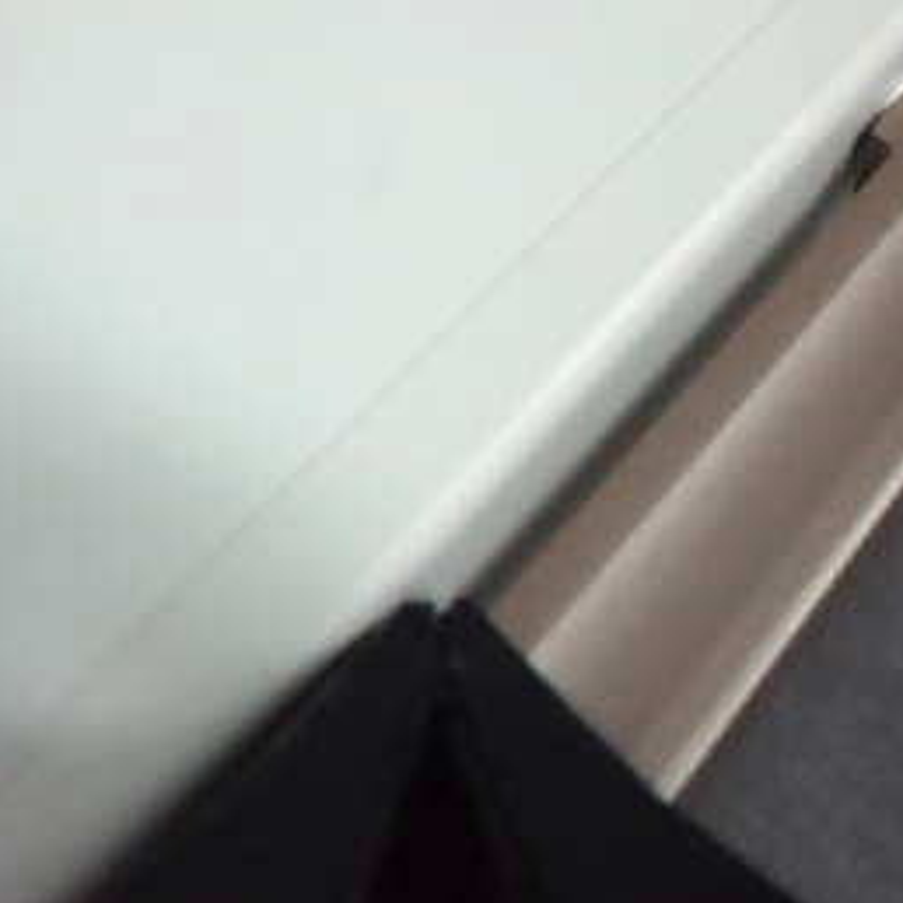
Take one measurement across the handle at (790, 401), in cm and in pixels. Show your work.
True size ≈ 2.3 cm
Endpoints: (722, 348), (902, 487)
Apparent size = √((902 − 722)² + (487 − 348)²) = 227 px
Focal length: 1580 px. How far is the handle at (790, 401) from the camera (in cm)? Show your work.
Depth = focal length × true size ÷ apparent size = 1580 × 2.3 ÷ 227 = 16.0 cm
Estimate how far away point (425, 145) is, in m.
0.160
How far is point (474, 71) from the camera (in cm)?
16.6
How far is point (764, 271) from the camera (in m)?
0.176
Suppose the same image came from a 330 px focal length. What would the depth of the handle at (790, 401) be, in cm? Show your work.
Depth = focal length × true size ÷ apparent size = 330 × 2.3 ÷ 227 = 3.3 cm
